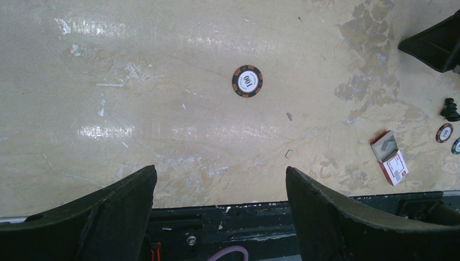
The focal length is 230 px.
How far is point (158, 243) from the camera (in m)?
0.321
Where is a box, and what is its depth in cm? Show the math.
Position in the image: (384, 146)
Opposite edges: (379, 163), (401, 153)
Span in the image = sqrt((401 - 379)**2 + (163 - 153)**2) = 24 px
Physical span ~ 4.5 cm
Depth = focal length * physical span / span in the image = 230 * 4.5 / 24 = 43.1 cm
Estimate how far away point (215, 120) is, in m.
0.298
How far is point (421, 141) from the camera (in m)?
0.436
